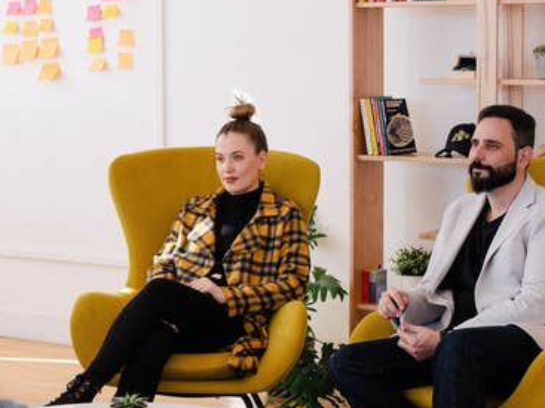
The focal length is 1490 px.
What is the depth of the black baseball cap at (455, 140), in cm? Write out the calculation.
Opposite edges: (435, 154), (469, 154)
Physical size ≈ 12.0 cm
Size in the image = 469 - 435 = 34 px
Depth = focal length · physical size / size in the image = 1490 · 12.0 / 34 = 525.9 cm
